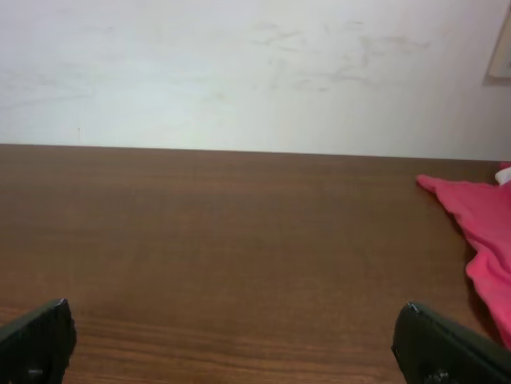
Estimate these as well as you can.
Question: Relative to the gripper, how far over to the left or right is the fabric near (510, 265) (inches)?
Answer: right 11.0

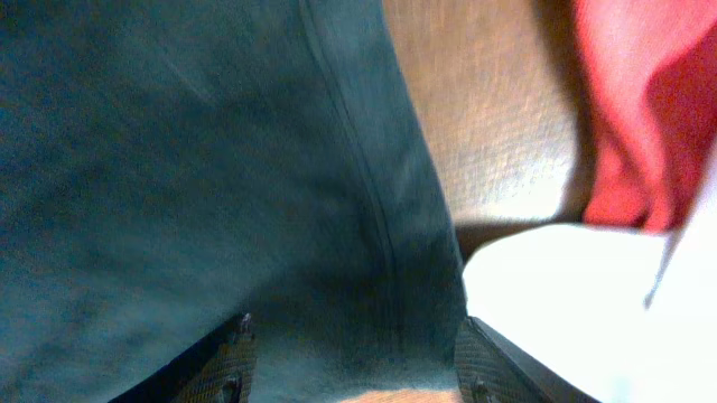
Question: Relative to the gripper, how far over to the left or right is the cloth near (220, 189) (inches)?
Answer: left 1.9

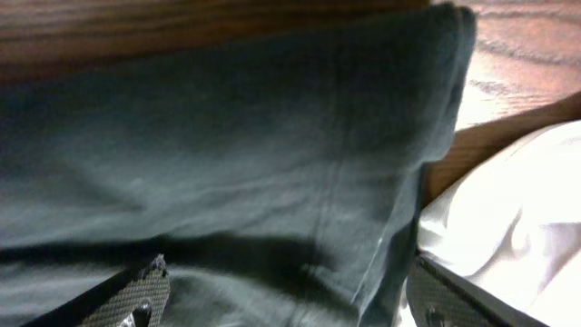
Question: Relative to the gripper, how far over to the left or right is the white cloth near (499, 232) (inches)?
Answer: right 3.2

